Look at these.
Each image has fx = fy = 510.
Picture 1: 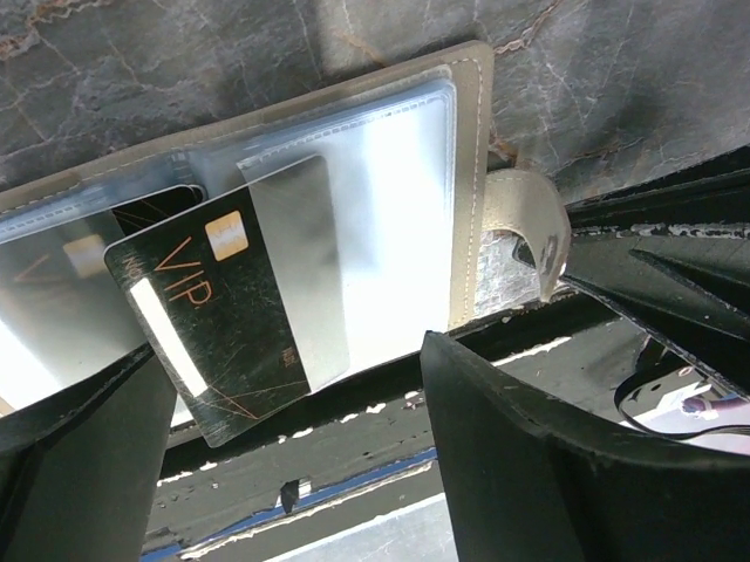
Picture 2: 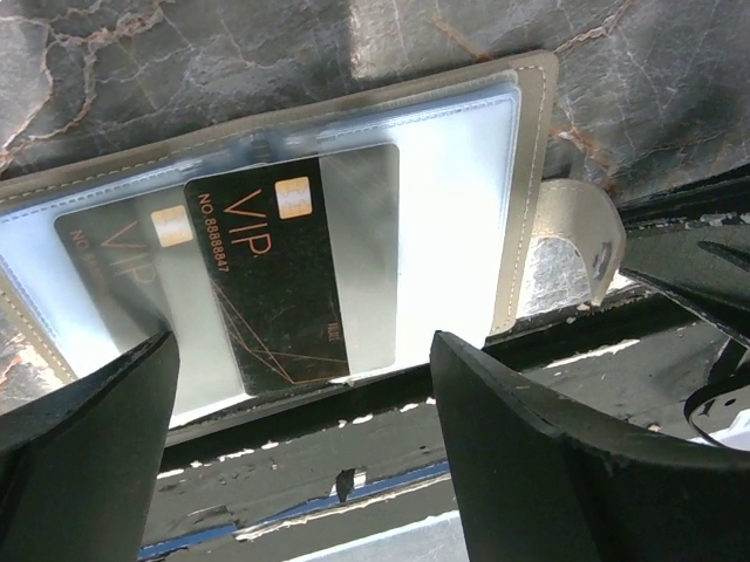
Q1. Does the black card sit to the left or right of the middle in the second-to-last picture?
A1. left

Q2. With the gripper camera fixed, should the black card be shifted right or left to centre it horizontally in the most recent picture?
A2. right

